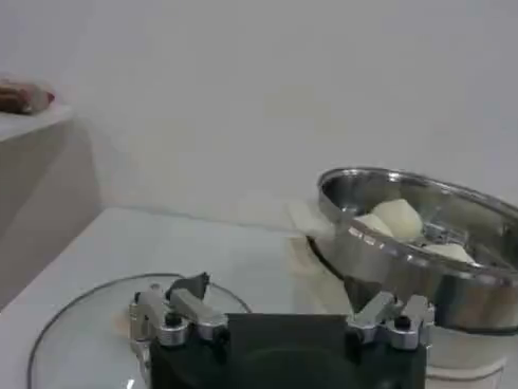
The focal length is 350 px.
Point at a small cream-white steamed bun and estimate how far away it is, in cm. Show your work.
Location: (395, 212)
Edges: (384, 202), (418, 237)
Apparent size = sqrt((418 - 384)^2 + (237 - 202)^2) = 49 px
True size ≈ 6.7 cm
Depth = focal length * true size / apparent size = 350 * 6.7 / 49 = 47.9 cm
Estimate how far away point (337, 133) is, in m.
0.692
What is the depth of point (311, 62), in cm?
64.2
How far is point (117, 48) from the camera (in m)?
0.655
